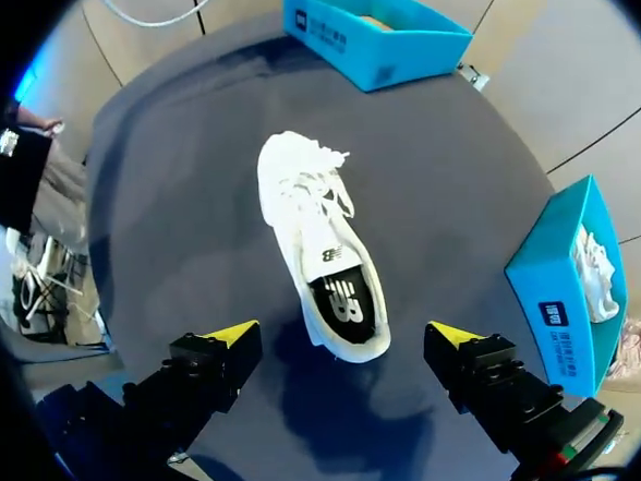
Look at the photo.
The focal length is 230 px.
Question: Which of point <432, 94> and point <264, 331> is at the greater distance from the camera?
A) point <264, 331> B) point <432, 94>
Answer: B

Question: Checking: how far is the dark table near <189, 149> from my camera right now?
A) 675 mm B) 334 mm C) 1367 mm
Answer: B

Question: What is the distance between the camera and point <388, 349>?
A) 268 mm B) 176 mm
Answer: A

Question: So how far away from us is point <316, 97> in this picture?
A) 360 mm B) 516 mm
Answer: A

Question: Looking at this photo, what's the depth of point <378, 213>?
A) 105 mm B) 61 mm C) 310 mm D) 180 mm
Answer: C

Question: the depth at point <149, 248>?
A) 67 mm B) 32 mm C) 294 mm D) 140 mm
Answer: C

